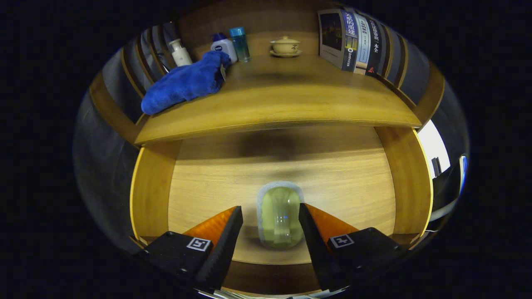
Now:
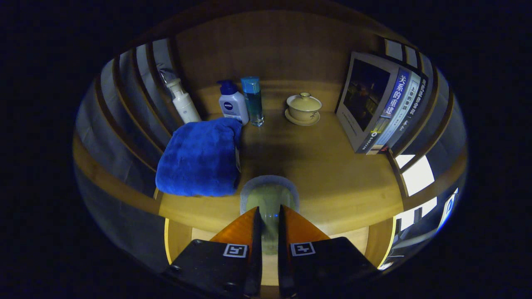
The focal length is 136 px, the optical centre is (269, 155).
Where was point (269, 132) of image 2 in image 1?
[257, 65]
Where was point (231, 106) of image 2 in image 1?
[221, 48]
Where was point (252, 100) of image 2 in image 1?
[238, 40]
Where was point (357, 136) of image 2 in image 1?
[338, 57]
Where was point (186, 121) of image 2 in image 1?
[180, 65]
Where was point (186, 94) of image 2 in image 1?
[183, 48]
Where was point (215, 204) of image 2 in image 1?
[195, 109]
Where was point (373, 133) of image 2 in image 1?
[349, 49]
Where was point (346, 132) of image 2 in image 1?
[330, 62]
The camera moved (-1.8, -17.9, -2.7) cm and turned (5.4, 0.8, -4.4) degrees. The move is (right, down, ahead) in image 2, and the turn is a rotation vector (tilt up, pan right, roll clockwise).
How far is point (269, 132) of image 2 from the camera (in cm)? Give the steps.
Match in image 1: (257, 65)
Lens distortion: too large to triangulate
Depth ~ 32.6 cm
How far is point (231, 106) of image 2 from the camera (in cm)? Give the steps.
Match in image 1: (221, 48)
Lens distortion: too large to triangulate
Depth ~ 28.3 cm
